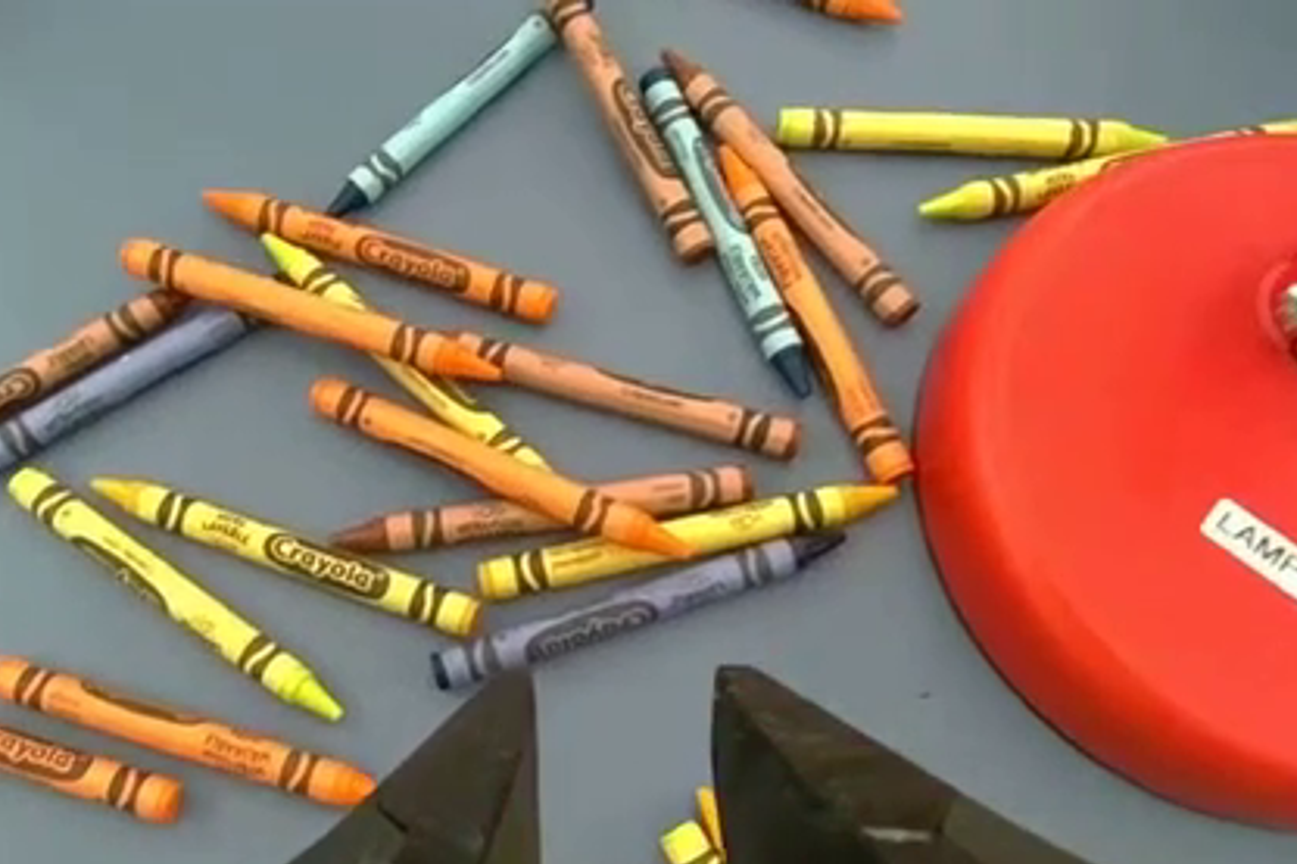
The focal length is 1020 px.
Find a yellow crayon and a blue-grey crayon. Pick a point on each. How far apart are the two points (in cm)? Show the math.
Yellow crayon: at (163, 587), depth ≈ 21.8 cm
Blue-grey crayon: at (640, 606), depth ≈ 21.3 cm
Offset across the image ≈ 10.2 cm
Depth offset = 21.8 − 21.3 = 0.5 cm
Straight-line distance = √(offset across the image² + depth offset²) = √(10.2² + 0.5²) = 10.2 cm
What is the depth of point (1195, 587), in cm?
18.9
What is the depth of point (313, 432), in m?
0.23
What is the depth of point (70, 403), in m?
0.23
